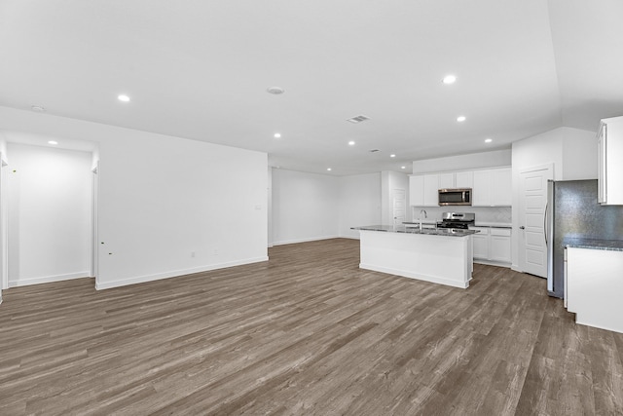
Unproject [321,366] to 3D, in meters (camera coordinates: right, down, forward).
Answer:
(0.09, 1.38, 2.32)

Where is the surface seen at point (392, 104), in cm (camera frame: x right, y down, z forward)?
(112, -143, 370)

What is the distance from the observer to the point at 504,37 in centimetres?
222

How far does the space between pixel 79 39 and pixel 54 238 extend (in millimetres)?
4561

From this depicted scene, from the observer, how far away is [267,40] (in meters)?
2.26

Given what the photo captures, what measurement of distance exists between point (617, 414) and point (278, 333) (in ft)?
8.74

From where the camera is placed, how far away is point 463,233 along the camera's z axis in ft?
14.9

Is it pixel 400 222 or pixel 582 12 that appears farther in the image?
pixel 400 222

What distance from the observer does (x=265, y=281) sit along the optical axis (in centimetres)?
500

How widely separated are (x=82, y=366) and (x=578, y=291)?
5311 mm

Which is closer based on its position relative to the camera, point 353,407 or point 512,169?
point 353,407

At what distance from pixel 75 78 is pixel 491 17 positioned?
158 inches

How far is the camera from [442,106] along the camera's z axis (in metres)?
3.76

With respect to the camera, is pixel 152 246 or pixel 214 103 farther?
pixel 152 246

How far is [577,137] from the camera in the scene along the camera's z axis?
4.64 m

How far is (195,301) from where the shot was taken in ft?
13.0

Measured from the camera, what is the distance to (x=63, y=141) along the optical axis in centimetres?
458

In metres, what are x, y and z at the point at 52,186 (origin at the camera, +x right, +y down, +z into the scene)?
(-4.94, -0.41, 5.11)

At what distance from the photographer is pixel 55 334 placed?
2.97m

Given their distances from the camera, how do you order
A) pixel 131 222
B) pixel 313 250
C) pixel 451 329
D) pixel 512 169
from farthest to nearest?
1. pixel 313 250
2. pixel 512 169
3. pixel 131 222
4. pixel 451 329

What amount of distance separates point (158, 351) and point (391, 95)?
12.6 feet

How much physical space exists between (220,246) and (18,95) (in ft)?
12.7

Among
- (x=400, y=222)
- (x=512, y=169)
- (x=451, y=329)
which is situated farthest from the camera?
(x=400, y=222)
